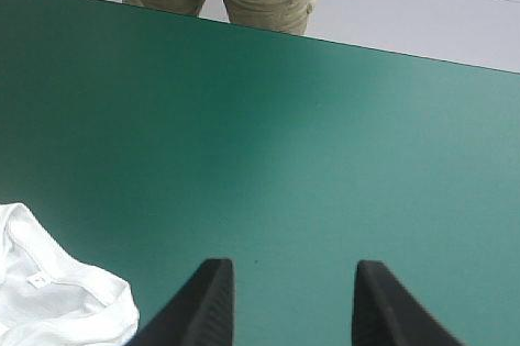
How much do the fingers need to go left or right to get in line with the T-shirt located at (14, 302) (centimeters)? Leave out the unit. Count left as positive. +24.2
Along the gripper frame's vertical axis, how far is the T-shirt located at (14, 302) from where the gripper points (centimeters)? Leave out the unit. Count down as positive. +21.7
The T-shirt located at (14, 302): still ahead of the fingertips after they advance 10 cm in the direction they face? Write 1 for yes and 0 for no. 1
